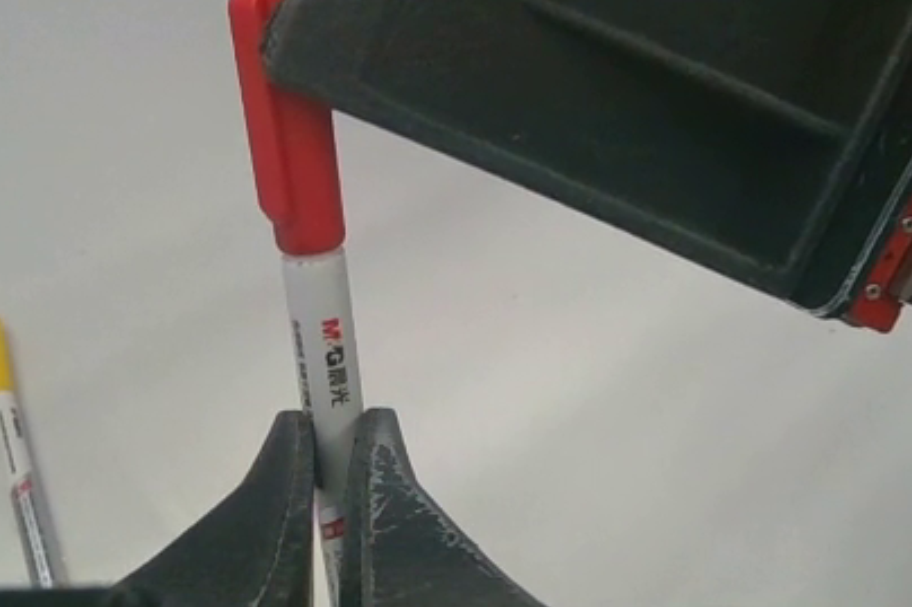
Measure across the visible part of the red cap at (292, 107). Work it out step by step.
True size ≈ 1.1 cm
Edges: (244, 112), (323, 104)
Size in the image = √((323 − 244)² + (112 − 104)²) = 79 px
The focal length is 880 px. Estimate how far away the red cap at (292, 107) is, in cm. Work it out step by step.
Depth = focal length × true size ÷ size in the image = 880 × 1.1 ÷ 79 = 12.3 cm
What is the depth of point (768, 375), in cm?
48.6
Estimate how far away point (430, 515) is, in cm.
9.9
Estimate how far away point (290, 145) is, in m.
0.122
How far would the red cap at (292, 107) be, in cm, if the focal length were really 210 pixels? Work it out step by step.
Depth = focal length × true size ÷ size in the image = 210 × 1.1 ÷ 79 = 2.9 cm
